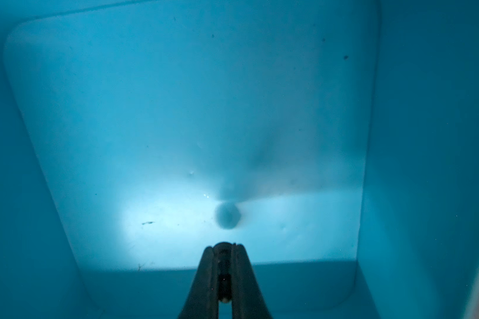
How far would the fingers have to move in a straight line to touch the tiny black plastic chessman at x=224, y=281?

10 mm in a straight line.

